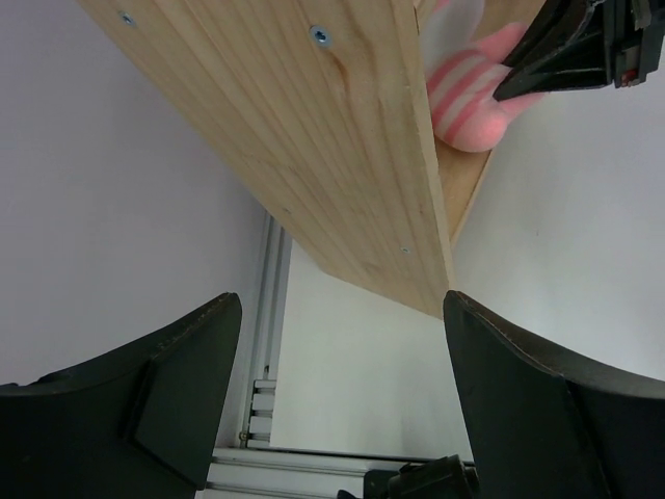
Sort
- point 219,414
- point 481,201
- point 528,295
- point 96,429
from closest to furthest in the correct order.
1. point 96,429
2. point 219,414
3. point 528,295
4. point 481,201

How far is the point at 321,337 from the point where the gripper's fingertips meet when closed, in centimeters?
42.3

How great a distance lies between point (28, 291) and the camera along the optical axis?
0.327 meters

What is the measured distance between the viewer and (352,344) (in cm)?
54.2

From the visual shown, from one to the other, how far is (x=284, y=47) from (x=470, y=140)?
0.658 feet

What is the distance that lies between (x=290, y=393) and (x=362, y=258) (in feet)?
0.753

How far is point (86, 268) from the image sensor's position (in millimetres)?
379

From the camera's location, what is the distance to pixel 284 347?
570 millimetres

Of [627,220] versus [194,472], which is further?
[627,220]

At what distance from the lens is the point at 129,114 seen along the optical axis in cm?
43.6

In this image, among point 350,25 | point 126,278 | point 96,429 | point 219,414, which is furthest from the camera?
point 126,278

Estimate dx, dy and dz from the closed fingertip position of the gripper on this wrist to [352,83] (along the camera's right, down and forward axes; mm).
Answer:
(6, -94, 32)

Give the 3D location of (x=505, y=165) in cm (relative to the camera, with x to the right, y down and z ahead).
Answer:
(24.1, -12.1, 58.0)

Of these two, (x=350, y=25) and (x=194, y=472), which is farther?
(x=350, y=25)

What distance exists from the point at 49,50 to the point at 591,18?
0.423 meters

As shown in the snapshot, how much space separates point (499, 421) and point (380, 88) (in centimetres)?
13.8

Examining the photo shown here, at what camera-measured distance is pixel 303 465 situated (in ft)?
1.639

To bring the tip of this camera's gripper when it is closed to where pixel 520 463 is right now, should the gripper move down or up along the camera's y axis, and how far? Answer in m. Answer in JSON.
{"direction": "down", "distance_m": 0.025}

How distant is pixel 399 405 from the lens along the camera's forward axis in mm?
494

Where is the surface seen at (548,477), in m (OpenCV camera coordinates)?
(0.039, 0.042, 0.074)

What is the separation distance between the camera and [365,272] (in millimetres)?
484

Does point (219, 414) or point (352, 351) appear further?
point (352, 351)

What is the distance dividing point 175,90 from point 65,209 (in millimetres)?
176

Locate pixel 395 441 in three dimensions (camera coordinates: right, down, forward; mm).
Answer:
(68, 227, 480)

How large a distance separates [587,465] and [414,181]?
7.37 inches

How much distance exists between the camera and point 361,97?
187 millimetres

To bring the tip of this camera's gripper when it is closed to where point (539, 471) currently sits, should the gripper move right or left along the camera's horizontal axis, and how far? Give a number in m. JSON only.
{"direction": "right", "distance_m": 0.037}
